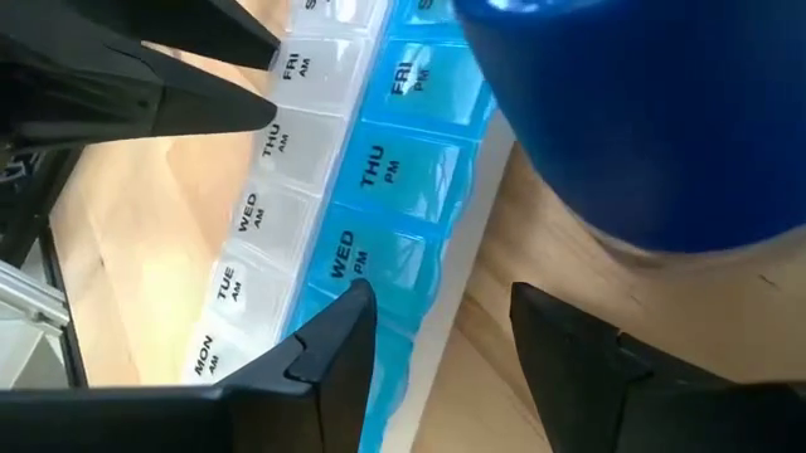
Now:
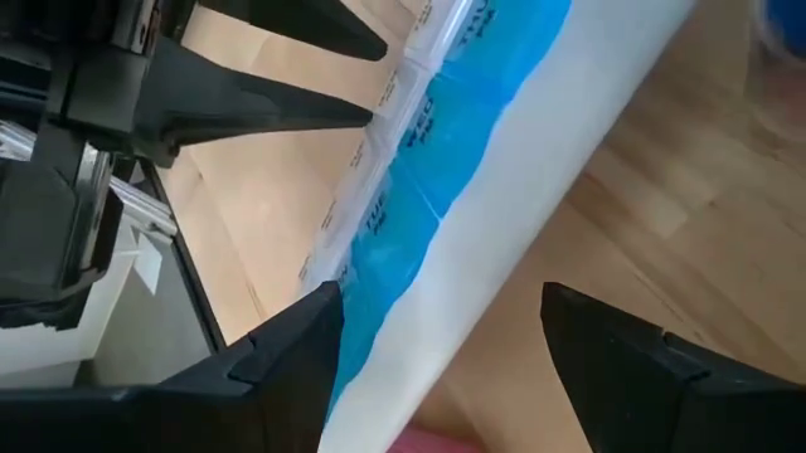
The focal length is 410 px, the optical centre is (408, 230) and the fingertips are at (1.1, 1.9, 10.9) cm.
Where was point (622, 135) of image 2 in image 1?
[489, 249]
